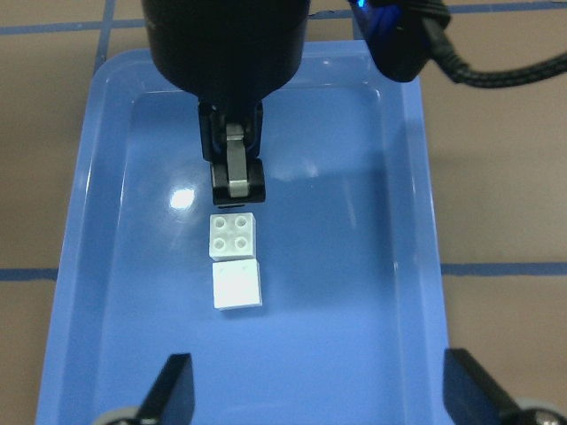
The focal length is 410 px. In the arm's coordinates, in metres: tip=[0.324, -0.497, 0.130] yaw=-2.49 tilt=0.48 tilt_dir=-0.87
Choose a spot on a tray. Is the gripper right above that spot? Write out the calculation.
Tray: at (343, 344)
Spot straight below the gripper: (309, 365)
Gap right in the image: about 0.024 m
Gap up in the image: about 0.013 m
Image right, in the arm's axes = (cos(yaw), sin(yaw)) = (cos(-2.49), sin(-2.49)) = (-0.795, -0.606)
Image up, in the arm's axes = (-sin(yaw), cos(yaw)) = (0.606, -0.795)
Move = gap right * image right + gap up * image up = 0.024 * (-0.795, -0.606) + 0.013 * (0.606, -0.795) = (-0.011, -0.025) m
New position = tip + move = (0.324, -0.497) + (-0.011, -0.025) = (0.313, -0.522) m
Distance to move = sqrt((-0.011)^2 + (-0.025)^2) = 0.027 m
Lined up (within 0.02 m)? 0.027 >= 0.02, so no
